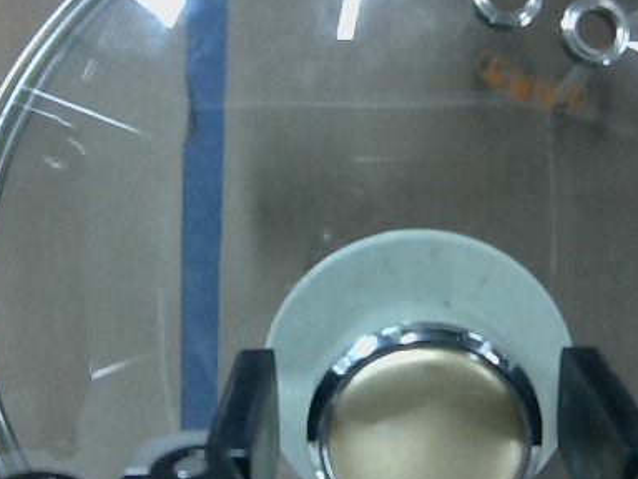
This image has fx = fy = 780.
Query: which one is more distant the point at (x=625, y=193) or the point at (x=529, y=340)
Result: That's the point at (x=625, y=193).
Query: Estimate, in the real 3D scene, the distance from the point at (x=476, y=328) to the point at (x=311, y=118).
Result: Just about 3.1 in.
Query: What depth would a depth sensor at the camera report for the point at (x=2, y=341)?
Result: Its depth is about 8.8 in.
Query: how much further back is the point at (x=587, y=343) compared to the point at (x=507, y=421)
Result: It's 2.7 in farther away.
Query: I'm trying to figure out if the point at (x=311, y=118) or the point at (x=476, y=328) is closer to the camera. Which?
Result: the point at (x=476, y=328)
